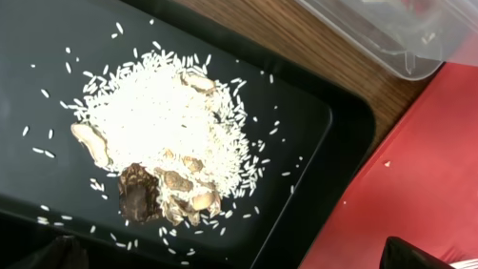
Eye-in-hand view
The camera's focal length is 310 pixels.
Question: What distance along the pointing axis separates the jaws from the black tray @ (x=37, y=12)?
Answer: ~128mm.

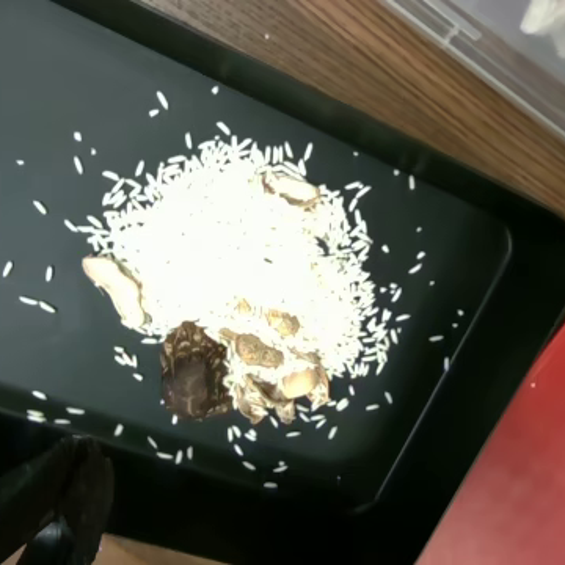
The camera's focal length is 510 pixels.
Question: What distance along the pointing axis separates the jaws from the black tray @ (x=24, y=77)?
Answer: ~127mm.

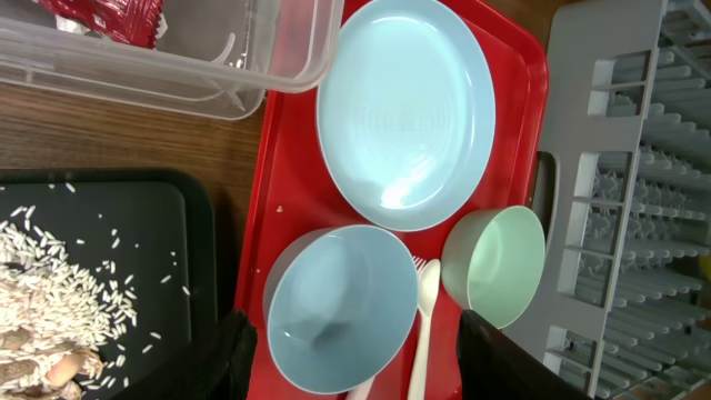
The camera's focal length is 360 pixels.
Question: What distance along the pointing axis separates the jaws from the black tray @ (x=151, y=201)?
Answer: ~121mm.

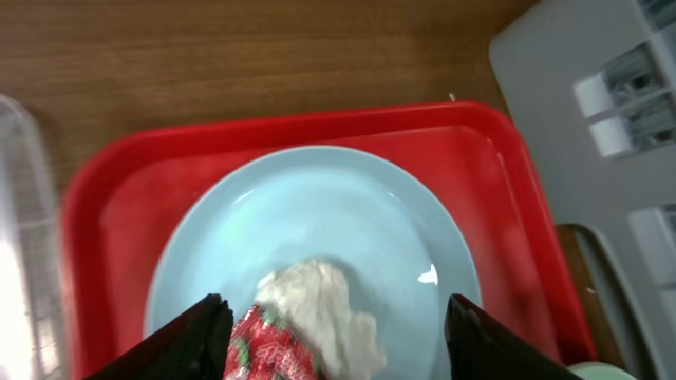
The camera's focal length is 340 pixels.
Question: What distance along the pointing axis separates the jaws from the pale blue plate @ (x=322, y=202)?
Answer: ~117mm.

